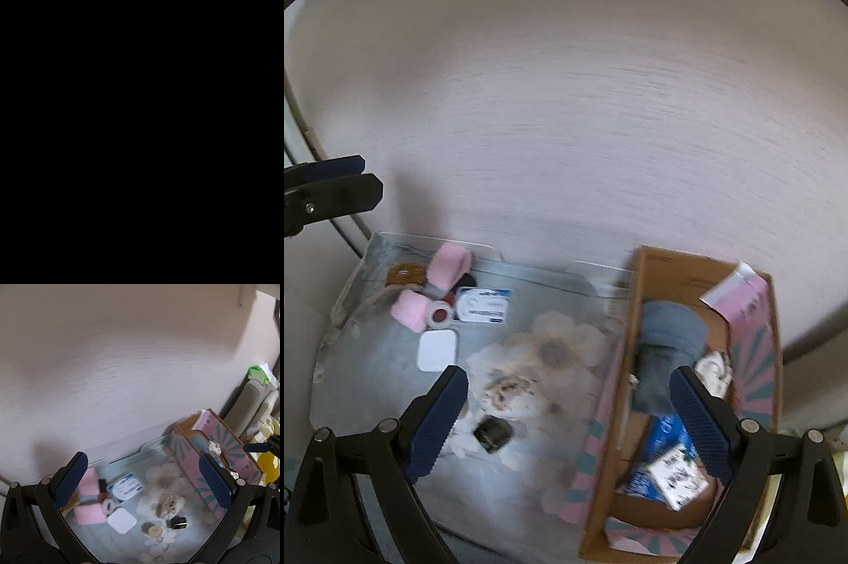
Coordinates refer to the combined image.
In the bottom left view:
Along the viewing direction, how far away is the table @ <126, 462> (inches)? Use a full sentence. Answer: The table @ <126, 462> sits 15.2 inches from the camera.
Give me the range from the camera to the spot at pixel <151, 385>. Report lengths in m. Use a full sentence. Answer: Relative to the camera, the spot at pixel <151, 385> sits at a depth of 0.253 meters.
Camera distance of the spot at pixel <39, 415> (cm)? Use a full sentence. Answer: The spot at pixel <39, 415> is at a depth of 17.0 centimeters.
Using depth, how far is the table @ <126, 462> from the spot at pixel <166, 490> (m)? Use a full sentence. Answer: Measured point to point, the table @ <126, 462> and the spot at pixel <166, 490> are 0.143 meters apart.
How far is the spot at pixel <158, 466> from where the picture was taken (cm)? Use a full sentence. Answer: The estimated depth of the spot at pixel <158, 466> from the camera is 39.4 centimeters.
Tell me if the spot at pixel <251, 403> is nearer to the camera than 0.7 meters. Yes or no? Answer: Yes.
